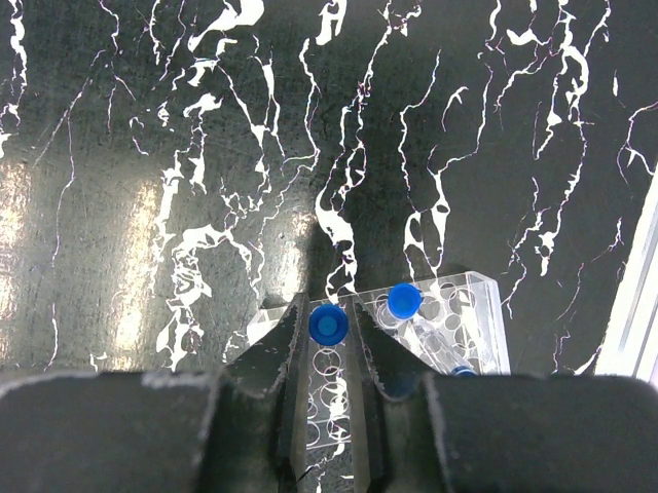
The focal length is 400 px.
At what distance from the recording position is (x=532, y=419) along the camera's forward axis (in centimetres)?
3.1

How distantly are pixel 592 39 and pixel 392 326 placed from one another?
20.1cm

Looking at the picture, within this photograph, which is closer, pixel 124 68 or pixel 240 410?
pixel 240 410

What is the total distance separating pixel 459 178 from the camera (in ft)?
0.777

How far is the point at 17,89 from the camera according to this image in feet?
0.763

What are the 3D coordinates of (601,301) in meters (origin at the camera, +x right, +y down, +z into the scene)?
(0.165, 0.031, 0.244)

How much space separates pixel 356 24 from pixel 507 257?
162mm

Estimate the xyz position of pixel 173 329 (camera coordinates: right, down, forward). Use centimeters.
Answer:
(-9.8, 4.8, 24.7)

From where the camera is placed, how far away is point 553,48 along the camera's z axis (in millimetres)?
229

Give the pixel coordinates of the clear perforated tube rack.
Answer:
(471, 308)

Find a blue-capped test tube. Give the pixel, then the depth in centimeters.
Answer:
(328, 326), 12.7 centimeters

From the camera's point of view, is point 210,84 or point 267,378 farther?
point 210,84

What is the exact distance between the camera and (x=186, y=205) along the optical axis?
0.785ft

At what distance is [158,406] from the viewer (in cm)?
3.2

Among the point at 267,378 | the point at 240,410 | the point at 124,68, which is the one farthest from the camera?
the point at 124,68

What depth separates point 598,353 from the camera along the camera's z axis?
0.248 metres

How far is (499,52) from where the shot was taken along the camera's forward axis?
9.03 inches

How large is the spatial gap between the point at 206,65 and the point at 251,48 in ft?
0.091

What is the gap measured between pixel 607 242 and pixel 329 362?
183 mm
